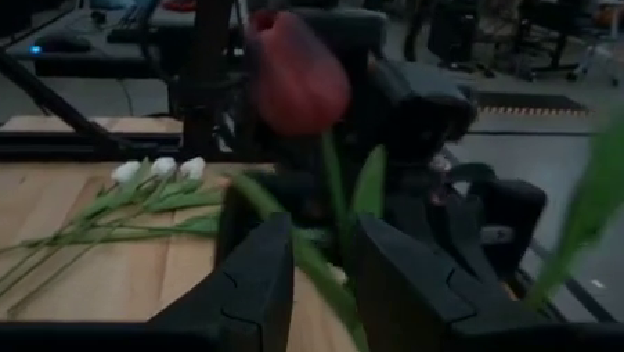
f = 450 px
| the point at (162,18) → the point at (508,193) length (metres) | 0.903 |
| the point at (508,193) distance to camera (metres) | 0.265 |
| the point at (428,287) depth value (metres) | 0.072 |
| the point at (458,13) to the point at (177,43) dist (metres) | 3.997 |
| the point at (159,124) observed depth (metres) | 0.796 |
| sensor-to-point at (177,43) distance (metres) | 0.972 |
